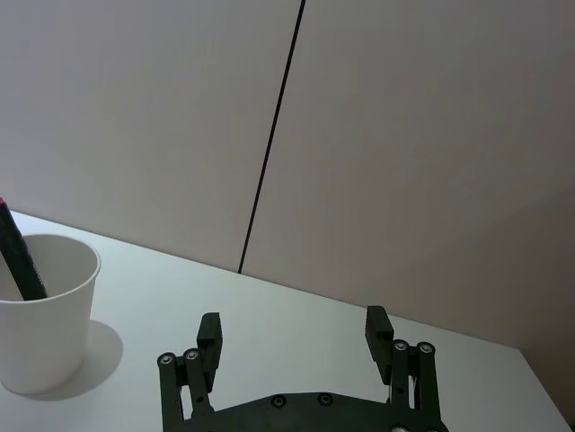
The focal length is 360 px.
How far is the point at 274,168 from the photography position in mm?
444

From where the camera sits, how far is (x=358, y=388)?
0.395m

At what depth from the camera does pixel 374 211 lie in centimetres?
45.1

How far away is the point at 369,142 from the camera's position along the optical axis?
414mm

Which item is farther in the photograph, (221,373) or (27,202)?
(27,202)

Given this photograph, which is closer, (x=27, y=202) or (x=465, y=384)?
(x=465, y=384)

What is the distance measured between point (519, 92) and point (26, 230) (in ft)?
2.097

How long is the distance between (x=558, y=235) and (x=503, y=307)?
12.2 centimetres

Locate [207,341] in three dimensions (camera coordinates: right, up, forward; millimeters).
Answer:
(-35, -56, 158)

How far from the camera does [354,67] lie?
382 millimetres

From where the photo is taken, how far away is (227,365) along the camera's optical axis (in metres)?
0.377

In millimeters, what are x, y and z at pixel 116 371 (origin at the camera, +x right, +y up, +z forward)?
(-163, -149, 338)

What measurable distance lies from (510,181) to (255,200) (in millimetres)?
310

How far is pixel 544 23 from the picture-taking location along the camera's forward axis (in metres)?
0.342

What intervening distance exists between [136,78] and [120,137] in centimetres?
7.7

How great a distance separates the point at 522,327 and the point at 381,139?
345mm

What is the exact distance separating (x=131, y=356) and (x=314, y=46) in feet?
1.230

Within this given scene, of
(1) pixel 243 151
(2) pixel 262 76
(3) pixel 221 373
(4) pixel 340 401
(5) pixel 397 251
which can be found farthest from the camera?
(5) pixel 397 251

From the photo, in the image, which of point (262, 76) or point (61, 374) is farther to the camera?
point (262, 76)

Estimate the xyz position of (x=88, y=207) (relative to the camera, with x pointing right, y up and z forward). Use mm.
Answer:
(-279, 13, 498)

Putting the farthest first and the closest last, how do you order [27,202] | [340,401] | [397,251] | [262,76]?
[27,202] > [397,251] > [262,76] > [340,401]

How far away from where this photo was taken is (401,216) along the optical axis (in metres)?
0.449

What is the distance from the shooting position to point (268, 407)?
4.27 inches
